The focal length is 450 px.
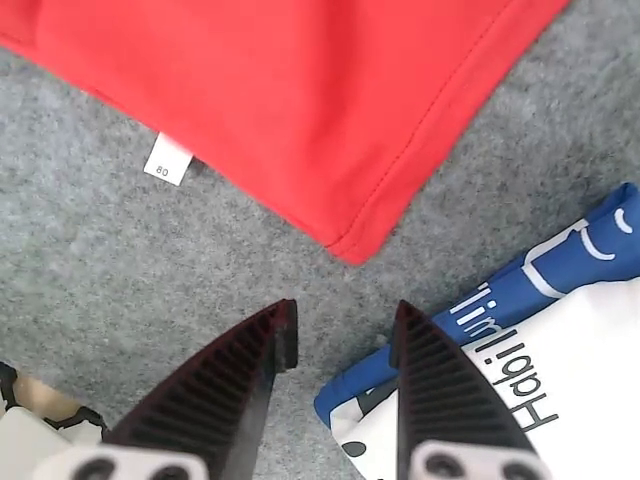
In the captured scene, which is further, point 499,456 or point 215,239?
point 215,239

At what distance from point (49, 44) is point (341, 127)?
0.363ft

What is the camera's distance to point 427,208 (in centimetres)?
19.5

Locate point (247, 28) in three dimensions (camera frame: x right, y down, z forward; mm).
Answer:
(-30, -76, 162)

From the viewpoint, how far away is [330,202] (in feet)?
0.610

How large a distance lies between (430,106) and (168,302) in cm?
14.6

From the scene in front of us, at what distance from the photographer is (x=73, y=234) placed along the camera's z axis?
0.649 feet

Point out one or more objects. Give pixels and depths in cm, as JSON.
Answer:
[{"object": "small white label", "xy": [166, 160], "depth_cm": 18.3}]

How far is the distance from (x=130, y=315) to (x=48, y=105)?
0.098 meters

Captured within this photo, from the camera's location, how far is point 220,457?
0.079 meters

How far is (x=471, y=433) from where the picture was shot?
8.3 centimetres

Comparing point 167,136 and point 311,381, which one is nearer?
point 167,136

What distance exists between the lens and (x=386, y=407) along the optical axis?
197mm

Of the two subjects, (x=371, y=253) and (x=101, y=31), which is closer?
(x=101, y=31)

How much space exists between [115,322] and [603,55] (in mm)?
238

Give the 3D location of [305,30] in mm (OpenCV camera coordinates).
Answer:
(-9, -76, 163)

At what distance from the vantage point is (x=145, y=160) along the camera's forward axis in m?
0.185

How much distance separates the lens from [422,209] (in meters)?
0.195
